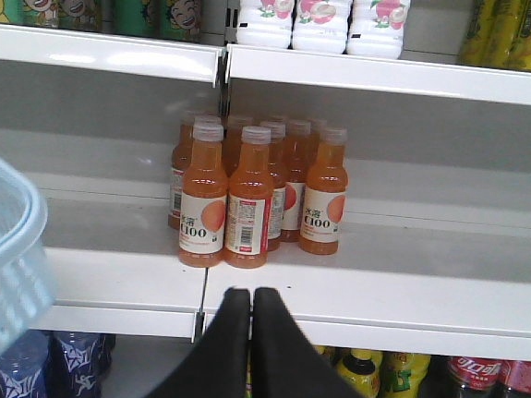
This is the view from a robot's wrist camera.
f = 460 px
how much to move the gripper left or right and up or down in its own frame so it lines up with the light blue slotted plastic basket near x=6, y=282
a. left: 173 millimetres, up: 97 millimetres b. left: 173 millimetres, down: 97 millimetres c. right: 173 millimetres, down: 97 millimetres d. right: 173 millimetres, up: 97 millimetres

b.

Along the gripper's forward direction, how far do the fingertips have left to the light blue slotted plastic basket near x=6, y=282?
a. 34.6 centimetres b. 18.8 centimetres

b.

